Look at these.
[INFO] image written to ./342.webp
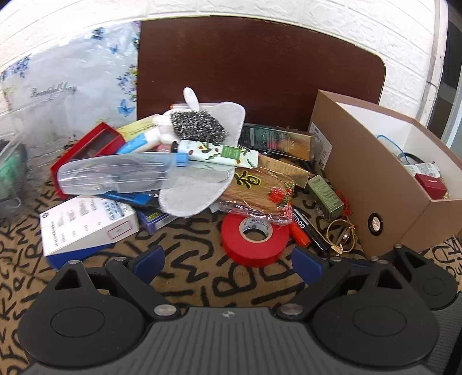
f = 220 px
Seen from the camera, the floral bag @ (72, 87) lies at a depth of 32.2 centimeters.
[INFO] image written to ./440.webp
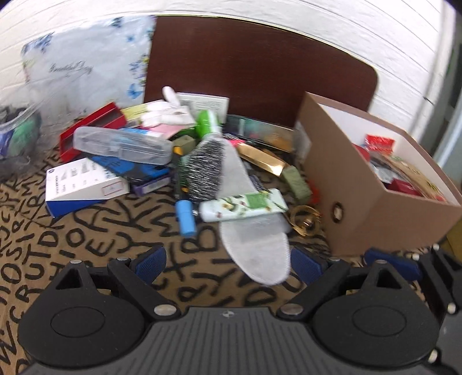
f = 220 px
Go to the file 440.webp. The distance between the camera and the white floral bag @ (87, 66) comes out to 35.5 centimeters.
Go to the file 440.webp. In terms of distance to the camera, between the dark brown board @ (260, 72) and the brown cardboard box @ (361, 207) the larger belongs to the dark brown board.
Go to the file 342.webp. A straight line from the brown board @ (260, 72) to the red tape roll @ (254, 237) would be 28.1 centimeters long.
